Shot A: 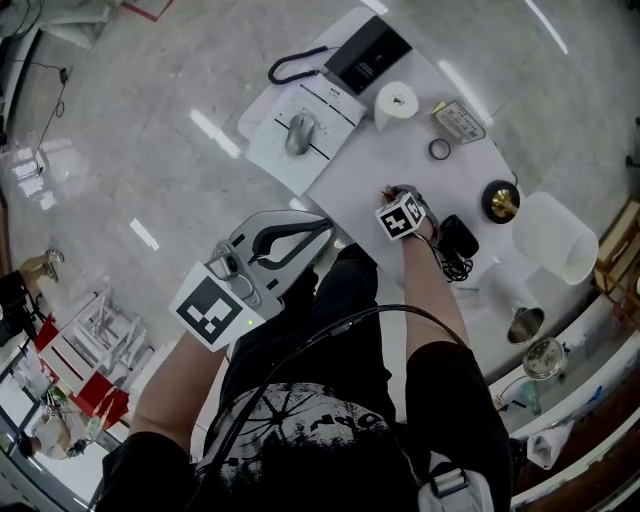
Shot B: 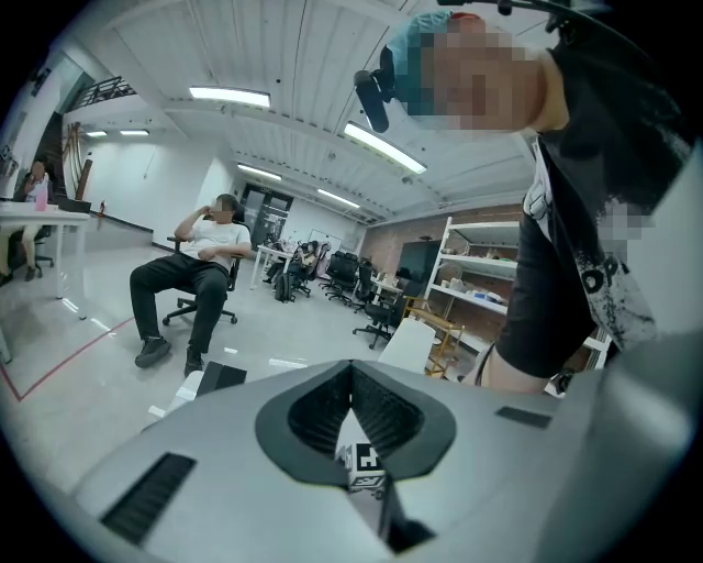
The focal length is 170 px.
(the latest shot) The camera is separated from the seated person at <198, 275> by 0.96 metres.
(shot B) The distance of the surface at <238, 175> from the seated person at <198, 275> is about 4.90 metres.
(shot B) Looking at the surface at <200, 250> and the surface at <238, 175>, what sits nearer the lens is the surface at <200, 250>.
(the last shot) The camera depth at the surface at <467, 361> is 1.83 metres.
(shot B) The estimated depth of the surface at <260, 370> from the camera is 1.09 metres.
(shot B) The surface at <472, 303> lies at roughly 2.06 metres from the camera.
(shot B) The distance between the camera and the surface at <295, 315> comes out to 2.30 metres.
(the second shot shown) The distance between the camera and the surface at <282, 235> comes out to 4.96 metres.
